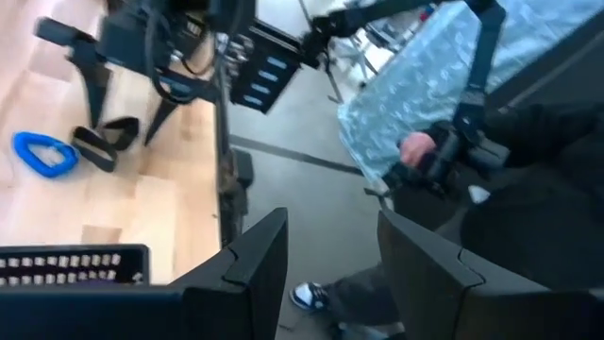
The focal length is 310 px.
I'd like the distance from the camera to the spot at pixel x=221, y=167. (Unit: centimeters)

Roughly 40.1 centimeters from the viewpoint.

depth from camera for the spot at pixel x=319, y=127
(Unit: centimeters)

Its depth is about 231.7 centimeters.

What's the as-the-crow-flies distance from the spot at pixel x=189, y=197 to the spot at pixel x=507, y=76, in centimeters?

Estimated: 181.6 centimeters.

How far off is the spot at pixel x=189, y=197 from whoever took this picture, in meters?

Close to 0.371 meters.

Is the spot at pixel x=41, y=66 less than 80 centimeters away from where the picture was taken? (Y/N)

Y

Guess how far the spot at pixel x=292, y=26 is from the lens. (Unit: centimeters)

I'd say 312.4 centimeters.

